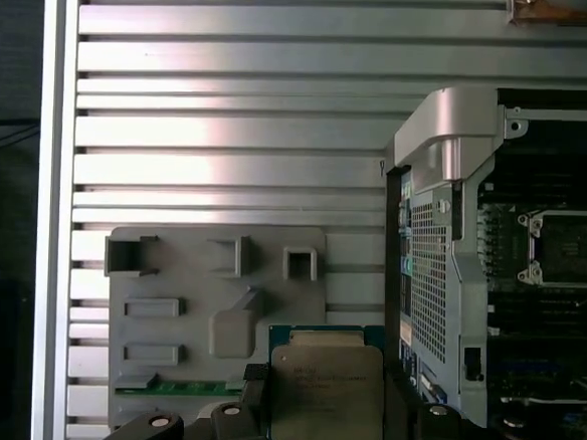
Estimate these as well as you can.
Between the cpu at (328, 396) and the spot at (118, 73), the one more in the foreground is the cpu at (328, 396).
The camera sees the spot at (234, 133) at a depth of 0.417 m.
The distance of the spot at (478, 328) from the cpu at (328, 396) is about 0.130 m.
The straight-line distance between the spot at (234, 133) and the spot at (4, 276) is 1.252 m.
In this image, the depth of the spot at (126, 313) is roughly 0.397 m.
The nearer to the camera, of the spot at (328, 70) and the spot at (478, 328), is the spot at (478, 328).
